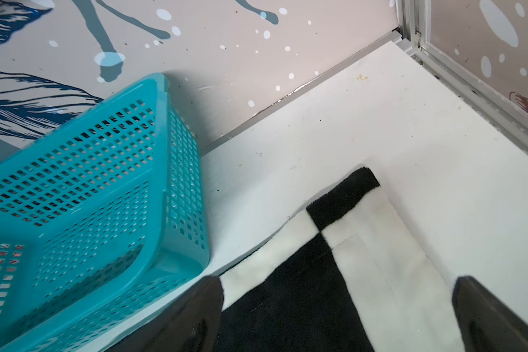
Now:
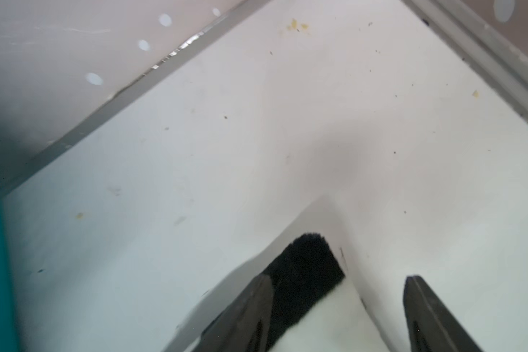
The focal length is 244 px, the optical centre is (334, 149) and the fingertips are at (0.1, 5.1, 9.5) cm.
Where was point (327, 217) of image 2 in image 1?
[374, 164]
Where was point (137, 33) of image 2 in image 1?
[276, 81]
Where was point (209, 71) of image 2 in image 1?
[312, 99]
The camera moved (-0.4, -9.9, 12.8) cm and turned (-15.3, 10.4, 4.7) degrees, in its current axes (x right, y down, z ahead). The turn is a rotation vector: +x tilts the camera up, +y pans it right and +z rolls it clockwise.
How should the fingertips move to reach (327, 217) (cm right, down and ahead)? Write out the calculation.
In image 1: (374, 164)
Lens distortion: small
Corrected for the turn = (374, 164) rotated by (15.3, -10.4, -4.7) degrees = (328, 97)
Shift in y = 97 - 217 = -120 px
Pixels from centre = 97 - 149 = -52 px
Depth = (focal length · move down - pixels from centre · move ahead) / shift = (244 · (-9.9) - (-52) · 12.8) / (-120) = (-2415.6 - (-665.6)) / (-120) = -1750 / (-120) = 14.6 cm
Right of the camera ≈ -0.4 cm
Down from the camera ≈ 3.8 cm
From the fingertips = (right, down, depth) - fingertips = (-0.4, 3.8, 14.6) - (0.1, 5.1, 9.5) = (-0.5, -1.3, 5.1) cm
Between the fingers? no
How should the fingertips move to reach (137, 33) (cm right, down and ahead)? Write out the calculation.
In image 1: (276, 81)
Lens distortion: small
Corrected for the turn = (276, 81) rotated by (15.3, -10.4, -4.7) degrees = (206, 3)
Shift in x = 206 - 137 = 69 px
Pixels from centre = 206 - 334 = -128 px
Depth = (focal length · move right - pixels from centre · move ahead) / shift = (244 · (-0.4) - (-128) · 12.8) / 69 = (-97.6 - (-1638.4)) / 69 = 1540.8 / 69 = 22.3 cm
Right of the camera ≈ -18.1 cm
Down from the camera ≈ -9.9 cm
From the fingertips = (right, down, depth) - fingertips = (-18.1, -9.9, 22.3) - (0.1, 5.1, 9.5) = (-18.2, -15.0, 12.8) cm
Between the fingers? no
